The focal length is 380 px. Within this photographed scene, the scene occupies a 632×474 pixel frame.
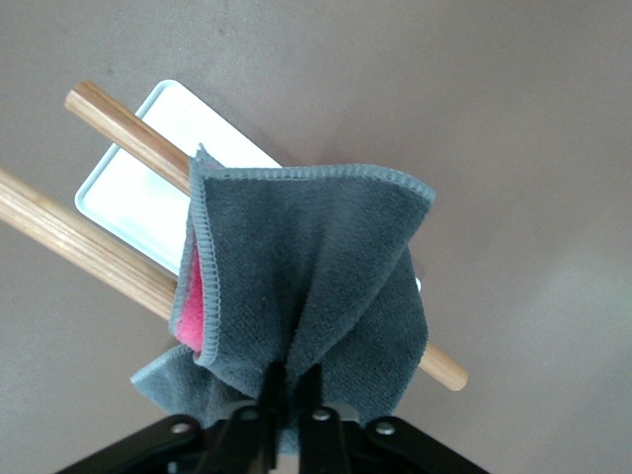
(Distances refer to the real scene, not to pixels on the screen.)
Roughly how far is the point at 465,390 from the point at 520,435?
93 mm

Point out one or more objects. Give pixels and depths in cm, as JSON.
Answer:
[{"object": "wooden sticks", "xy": [110, 252], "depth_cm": 14.3}, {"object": "soft dark grey cloth", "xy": [316, 277], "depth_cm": 15.3}]

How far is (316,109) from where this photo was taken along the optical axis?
0.892ft

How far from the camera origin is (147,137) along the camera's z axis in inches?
6.27

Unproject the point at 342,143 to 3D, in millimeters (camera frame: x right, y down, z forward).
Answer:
(17, -72, 281)

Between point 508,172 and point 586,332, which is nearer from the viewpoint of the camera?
point 508,172

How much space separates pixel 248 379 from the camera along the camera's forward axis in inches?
5.67

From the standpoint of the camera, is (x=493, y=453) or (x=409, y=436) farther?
(x=493, y=453)

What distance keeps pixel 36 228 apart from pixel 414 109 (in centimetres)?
24.6

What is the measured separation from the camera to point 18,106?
239mm

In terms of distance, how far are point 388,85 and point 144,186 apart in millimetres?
186

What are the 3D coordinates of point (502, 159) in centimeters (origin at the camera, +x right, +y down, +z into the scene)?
(14.8, -6.6, 30.7)

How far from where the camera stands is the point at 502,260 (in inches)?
13.02

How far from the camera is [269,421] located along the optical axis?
0.12 meters

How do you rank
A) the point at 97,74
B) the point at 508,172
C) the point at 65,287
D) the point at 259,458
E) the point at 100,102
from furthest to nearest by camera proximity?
1. the point at 508,172
2. the point at 65,287
3. the point at 97,74
4. the point at 100,102
5. the point at 259,458

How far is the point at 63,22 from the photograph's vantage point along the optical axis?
23.3cm

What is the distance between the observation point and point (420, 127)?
289 millimetres

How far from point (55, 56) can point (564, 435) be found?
553 mm
